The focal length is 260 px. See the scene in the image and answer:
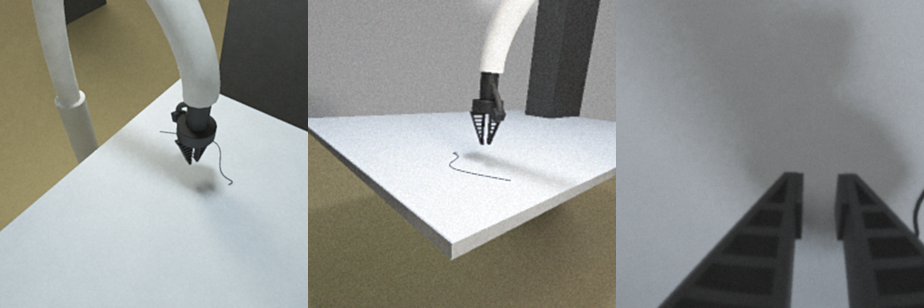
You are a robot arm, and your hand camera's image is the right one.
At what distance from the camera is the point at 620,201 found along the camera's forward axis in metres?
0.181

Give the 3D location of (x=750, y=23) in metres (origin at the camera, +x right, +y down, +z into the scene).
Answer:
(-0.010, -0.059, 0.109)

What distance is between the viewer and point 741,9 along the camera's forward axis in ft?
0.350

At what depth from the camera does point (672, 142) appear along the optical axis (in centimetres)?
14.6

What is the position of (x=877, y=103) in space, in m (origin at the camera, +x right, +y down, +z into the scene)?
(0.051, -0.025, 0.117)

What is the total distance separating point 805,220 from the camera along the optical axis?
15.8 cm

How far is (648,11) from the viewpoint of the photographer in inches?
4.41

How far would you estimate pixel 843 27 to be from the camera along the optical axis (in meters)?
0.103

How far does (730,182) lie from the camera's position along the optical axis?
15.3 centimetres

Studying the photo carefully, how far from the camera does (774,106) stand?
12.7 cm

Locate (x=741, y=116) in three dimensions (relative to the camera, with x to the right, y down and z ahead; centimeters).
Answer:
(-1.5, -1.9, 13.2)

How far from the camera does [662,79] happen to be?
129mm
